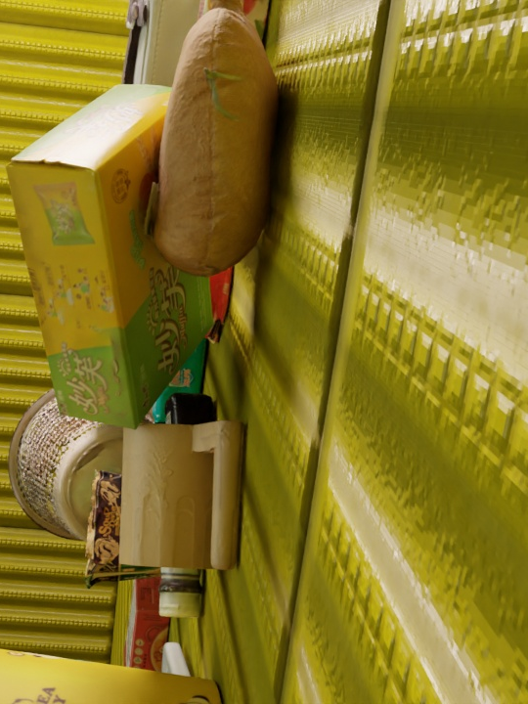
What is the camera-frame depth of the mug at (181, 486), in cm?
66.8
